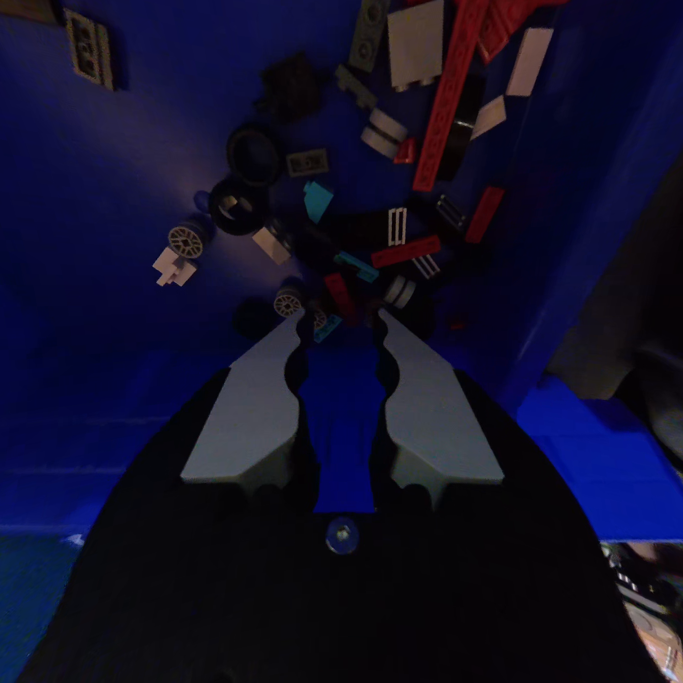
Depth-wise, of point (427, 222) and the blue plastic bin at (111, 332), the nearer is point (427, 222).
Point (10, 314) sits 159 mm from the camera.
In camera coordinates, point (233, 572) has a depth of 46 mm.
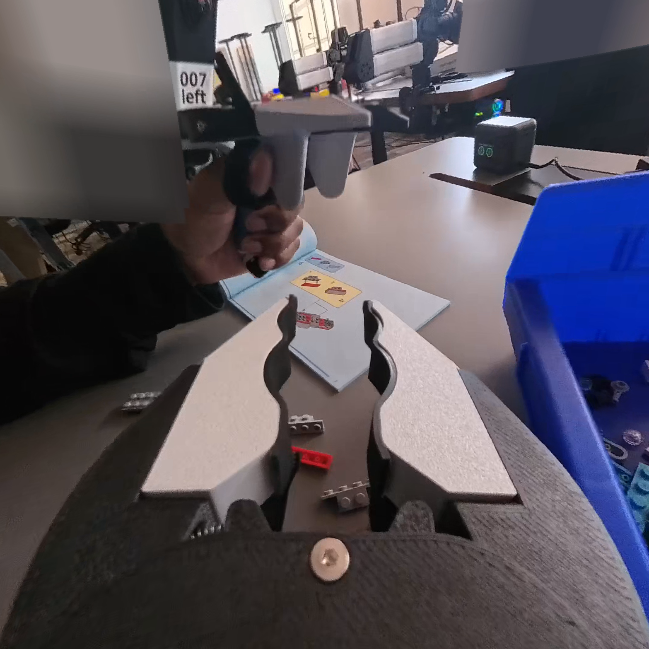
Depth-wise, of the grey studded bracket at (306, 425) and the open pale-blue instruction booklet at (408, 307), the nearer is the grey studded bracket.
The flat red plate at (314, 458) sits 198 mm from the camera.
In camera coordinates, point (381, 52) has a depth of 1067 mm.
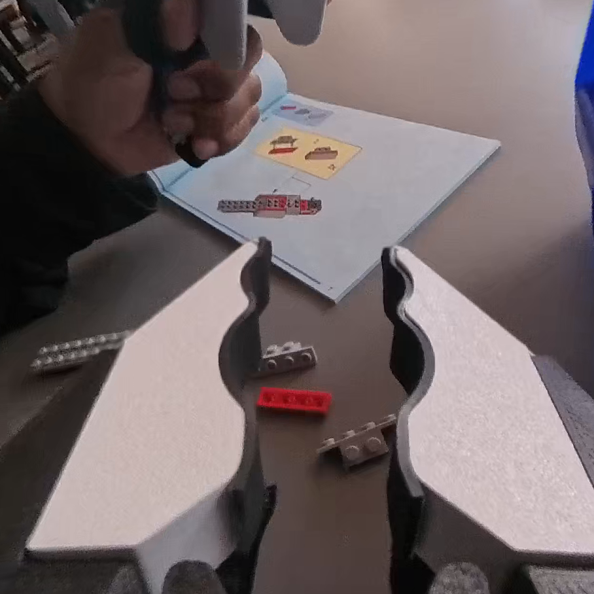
Depth-wise, of point (296, 572) and the red plate at (294, 399), the nearer is point (296, 572).
The grey bracket at (358, 448) sits 187 mm from the camera.
In camera coordinates, point (551, 169) has a depth of 246 mm.
